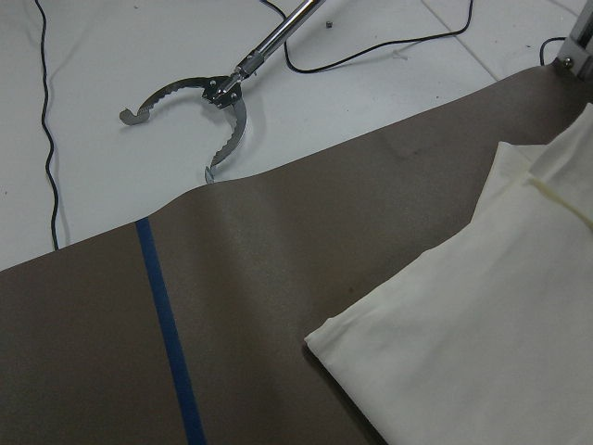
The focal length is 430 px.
**Between the surface at (37, 339) and the surface at (44, 153), which is at greater depth?**
The surface at (44, 153).

**Check which of the surface at (364, 84) and the surface at (410, 366) is farther from the camera.**
The surface at (364, 84).

**Which of the two, the surface at (306, 141) or the surface at (567, 295), is further from the camera?**
The surface at (306, 141).

**Estimate the camera's range to the surface at (390, 264). Roughly is fine. Write numbers in words.**
Twenty-nine centimetres.

